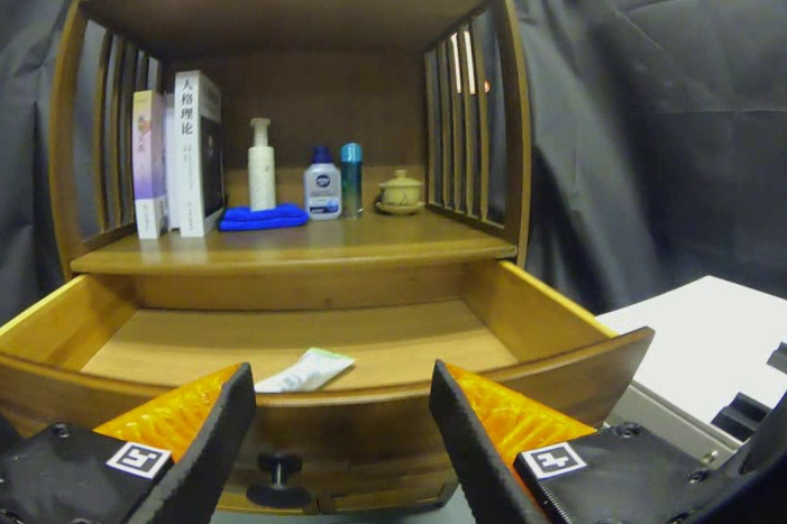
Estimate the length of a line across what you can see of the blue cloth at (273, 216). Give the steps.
True size ≈ 12.9 cm
Edge pixels: (220, 219), (306, 215)
Size in pixels = √((306 − 220)² + (219 − 215)²) = 86 px
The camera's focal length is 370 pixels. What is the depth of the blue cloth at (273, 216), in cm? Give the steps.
Distance = focal length × true size / size in pixels = 370 × 12.9 / 86 = 55.5 cm
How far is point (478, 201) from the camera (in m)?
0.527
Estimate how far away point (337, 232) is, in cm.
49.9
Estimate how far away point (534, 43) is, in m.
1.116
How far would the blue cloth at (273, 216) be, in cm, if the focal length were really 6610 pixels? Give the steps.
Distance = focal length × true size / size in pixels = 6610 × 12.9 / 86 = 991.5 cm
